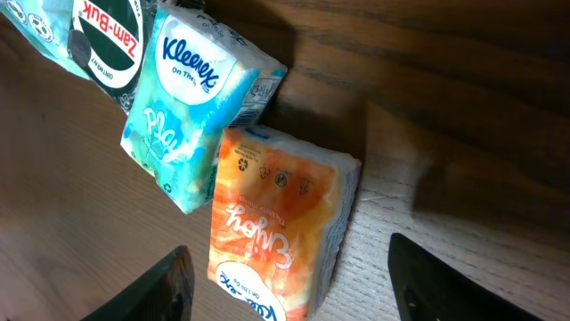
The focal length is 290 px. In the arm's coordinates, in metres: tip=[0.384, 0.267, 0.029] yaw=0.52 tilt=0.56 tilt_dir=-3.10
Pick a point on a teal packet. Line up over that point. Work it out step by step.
Teal packet: at (40, 17)
Going straight down, the gripper lands at: (291, 256)
Error right in the image ≈ -0.144 m
Error up in the image ≈ 0.096 m
Image right, in the arm's axes = (cos(yaw), sin(yaw)) = (cos(0.52), sin(0.52)) = (0.868, 0.497)
Image up, in the arm's axes = (-sin(yaw), cos(yaw)) = (-0.497, 0.868)
Move = error right · image right + error up · image up = -0.144 · (0.868, 0.497) + 0.096 · (-0.497, 0.868) = (-0.173, 0.012) m
Goal = tip + move = (0.384, 0.267) + (-0.173, 0.012) = (0.211, 0.279) m
Distance to move = √((-0.173)² + 0.012²) = 0.173 m
Lined up before moving (within 0.02 m)? 0.173 ≥ 0.02, so no
